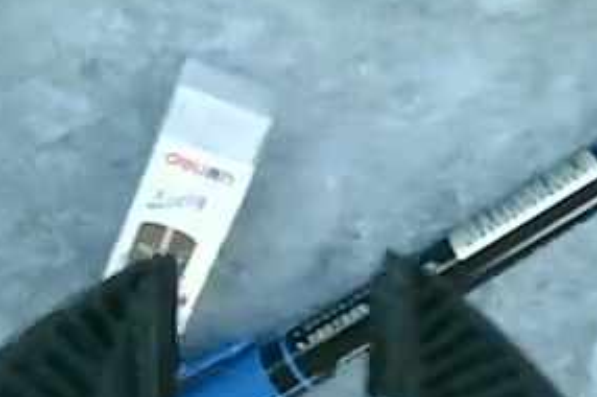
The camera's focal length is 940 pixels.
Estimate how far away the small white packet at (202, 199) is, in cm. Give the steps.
True size: about 1.7 cm
Edge pixels: (142, 177), (236, 212)
Apparent size = sqrt((236 - 142)^2 + (212 - 177)^2) = 100 px
Depth = focal length * true size / apparent size = 940 * 1.7 / 100 = 16.0 cm
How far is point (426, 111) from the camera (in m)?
0.160
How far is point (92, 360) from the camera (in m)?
0.106
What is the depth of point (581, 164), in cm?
15.6
